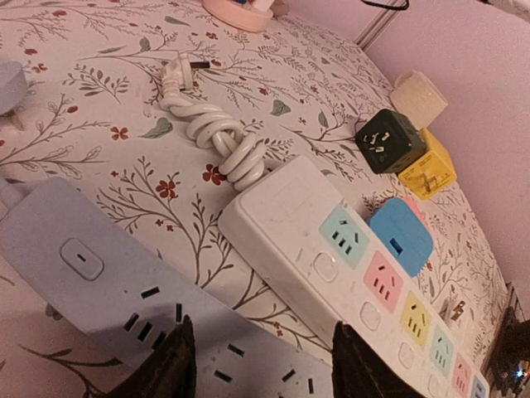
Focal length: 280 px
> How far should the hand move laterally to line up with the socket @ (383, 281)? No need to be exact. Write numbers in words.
right: eight centimetres
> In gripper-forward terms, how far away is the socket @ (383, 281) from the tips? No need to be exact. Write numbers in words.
six centimetres
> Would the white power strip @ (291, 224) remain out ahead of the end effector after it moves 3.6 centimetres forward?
yes
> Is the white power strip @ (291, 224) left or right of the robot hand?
right
